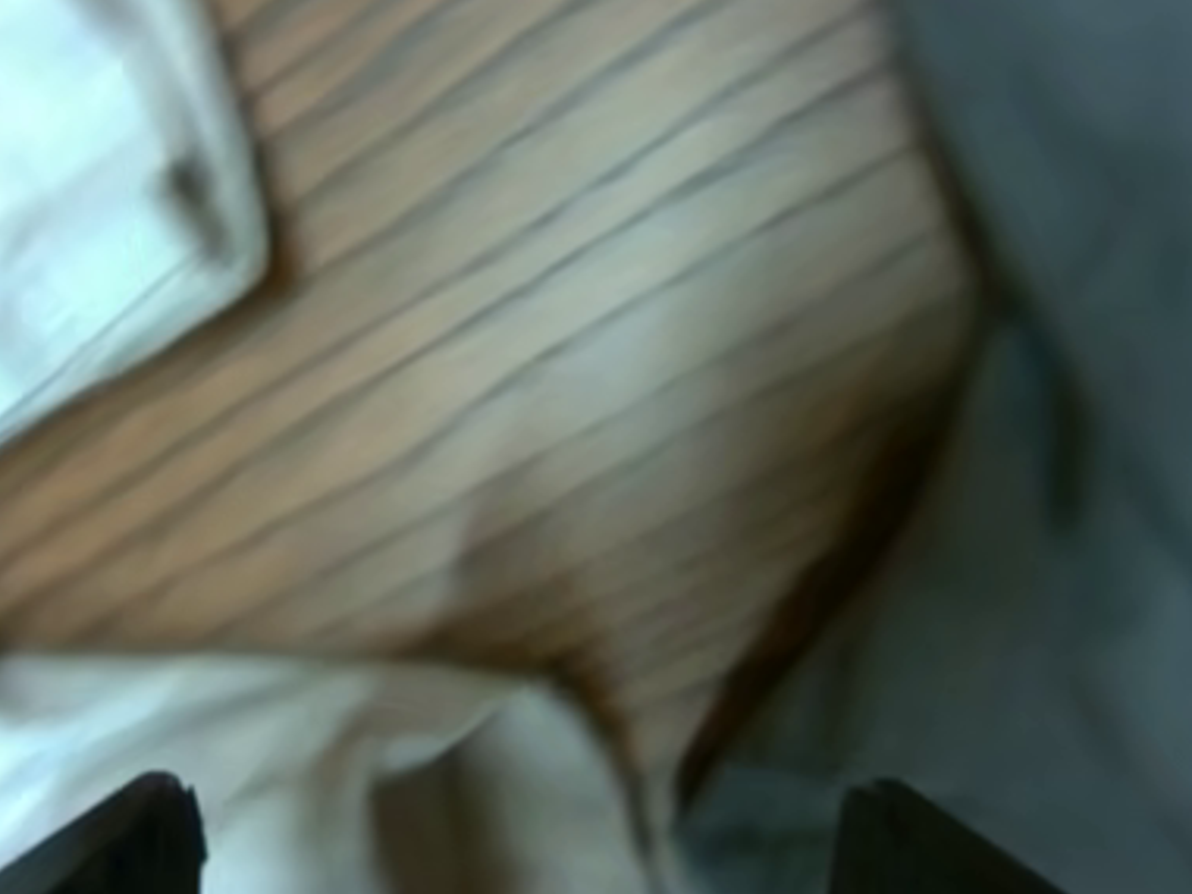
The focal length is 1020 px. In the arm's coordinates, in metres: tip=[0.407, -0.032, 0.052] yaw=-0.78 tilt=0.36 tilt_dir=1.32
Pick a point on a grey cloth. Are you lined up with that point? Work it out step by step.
Grey cloth: pixel (1174, 663)
Going straight down, the gripper lands at: (590, 643)
Gap right in the image: about 0.071 m
Gap up in the image: about 0.009 m
Image right, in the arm's axes = (cos(yaw), sin(yaw)) = (cos(-0.78), sin(-0.78)) = (0.711, -0.703)
Image up, in the arm's axes = (-sin(yaw), cos(yaw)) = (0.703, 0.711)
Move = gap right * image right + gap up * image up = 0.071 * (0.711, -0.703) + 0.009 * (0.703, 0.711) = (0.057, -0.044) m
Target = tip + move = (0.407, -0.032) + (0.057, -0.044) = (0.464, -0.076) m
Length of the move = sqrt(0.057^2 + (-0.044)^2) = 0.072 m
Lined up (within 0.02 m)? 0.072 >= 0.02, so no
